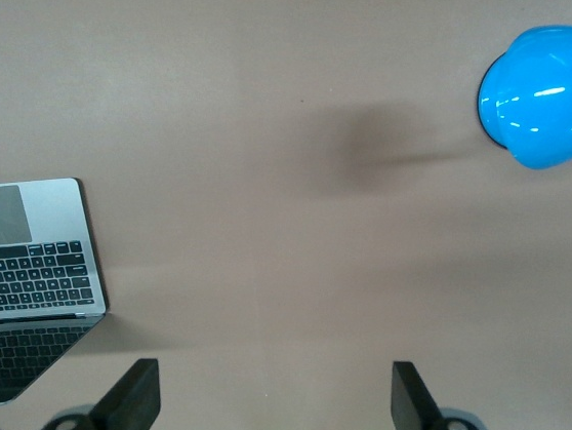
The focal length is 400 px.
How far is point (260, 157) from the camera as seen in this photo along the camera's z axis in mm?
567

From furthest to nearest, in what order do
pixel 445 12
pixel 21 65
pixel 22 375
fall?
pixel 21 65, pixel 445 12, pixel 22 375

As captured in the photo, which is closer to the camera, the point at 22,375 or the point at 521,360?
the point at 22,375

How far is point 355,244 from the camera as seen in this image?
588 millimetres

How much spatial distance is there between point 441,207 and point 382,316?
190 mm

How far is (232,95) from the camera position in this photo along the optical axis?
21.72 inches

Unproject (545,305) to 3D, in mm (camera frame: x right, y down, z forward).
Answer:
(408, 142, 596)

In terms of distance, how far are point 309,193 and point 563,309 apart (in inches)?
17.42

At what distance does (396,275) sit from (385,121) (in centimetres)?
22.9

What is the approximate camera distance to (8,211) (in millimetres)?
589

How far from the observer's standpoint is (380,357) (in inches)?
24.60

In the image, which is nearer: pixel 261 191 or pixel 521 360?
pixel 261 191

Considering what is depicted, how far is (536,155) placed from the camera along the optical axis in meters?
0.323

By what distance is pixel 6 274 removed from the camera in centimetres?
61.1

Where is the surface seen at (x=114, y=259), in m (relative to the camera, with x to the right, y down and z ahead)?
(-0.258, 0.067, 0.607)

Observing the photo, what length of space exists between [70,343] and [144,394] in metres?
0.484

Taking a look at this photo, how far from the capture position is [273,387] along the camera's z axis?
0.643m

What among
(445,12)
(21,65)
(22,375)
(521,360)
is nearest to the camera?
(22,375)

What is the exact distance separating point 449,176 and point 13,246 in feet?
2.125

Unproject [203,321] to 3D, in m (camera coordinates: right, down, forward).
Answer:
(-0.129, 0.167, 0.622)

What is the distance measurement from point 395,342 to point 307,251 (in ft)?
0.677

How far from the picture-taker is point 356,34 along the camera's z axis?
20.84 inches

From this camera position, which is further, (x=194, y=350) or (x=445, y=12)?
(x=194, y=350)
